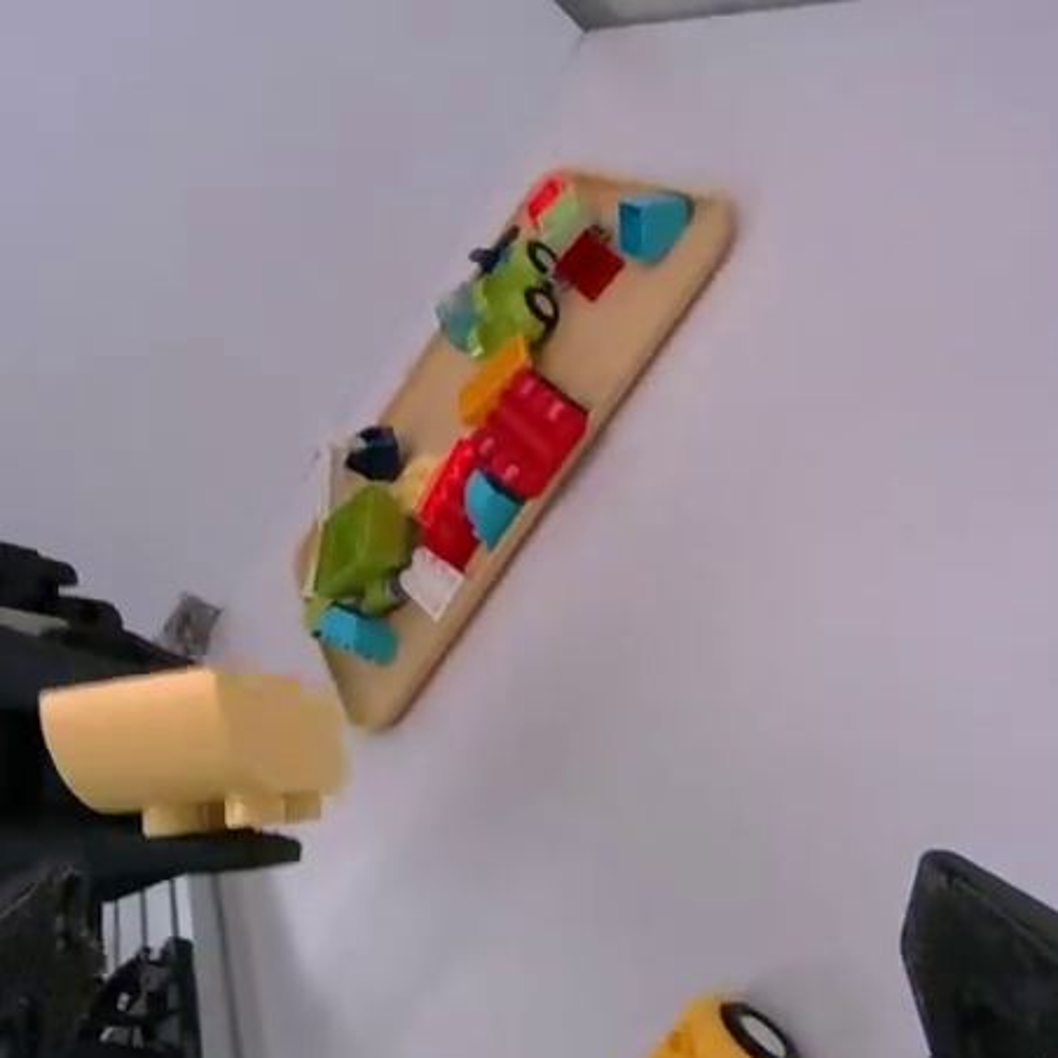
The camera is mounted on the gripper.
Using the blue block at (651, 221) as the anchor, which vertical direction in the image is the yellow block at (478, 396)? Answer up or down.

down

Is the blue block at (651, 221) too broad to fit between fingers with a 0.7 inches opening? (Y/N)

Y

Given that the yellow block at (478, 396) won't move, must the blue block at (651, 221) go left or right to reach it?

left

